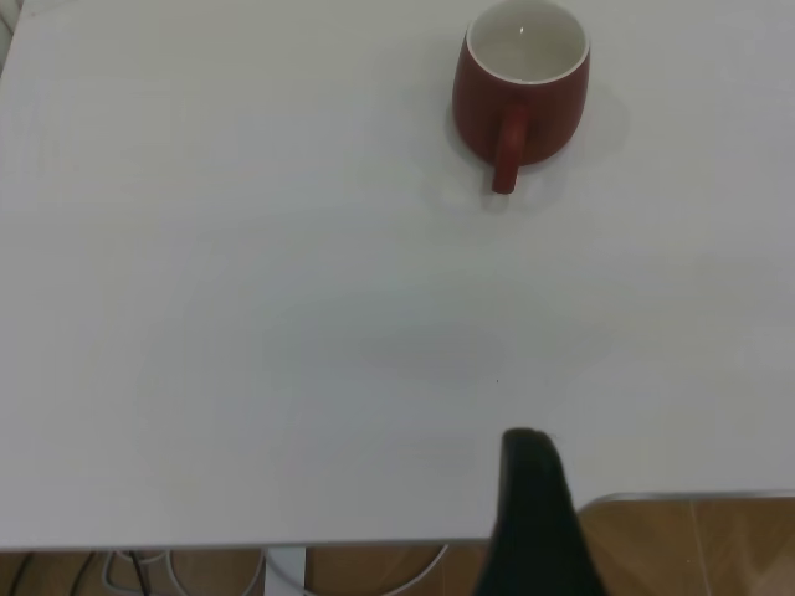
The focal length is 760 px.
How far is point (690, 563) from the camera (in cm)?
98.5
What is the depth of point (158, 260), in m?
0.519
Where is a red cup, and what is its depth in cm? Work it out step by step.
Position in the image: (522, 88)
Edges: (454, 83), (583, 109)
Apparent size = sqrt((583 - 454)**2 + (109 - 83)**2) = 132 px
Physical size ~ 9.1 cm
Depth = focal length * physical size / apparent size = 760 * 9.1 / 132 = 52.4 cm
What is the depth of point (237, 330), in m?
0.496
